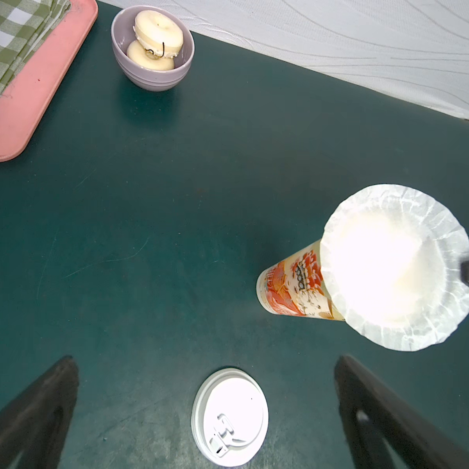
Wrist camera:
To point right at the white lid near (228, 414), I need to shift 2.5 cm right and 21.9 cm down.
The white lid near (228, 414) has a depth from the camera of 29.4 cm.
